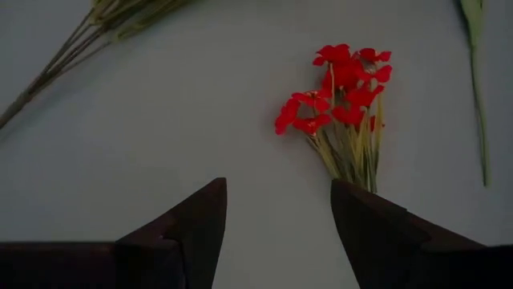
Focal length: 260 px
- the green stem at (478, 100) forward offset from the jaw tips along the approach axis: 21.3 cm.
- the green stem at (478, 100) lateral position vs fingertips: Right 25.3 cm.
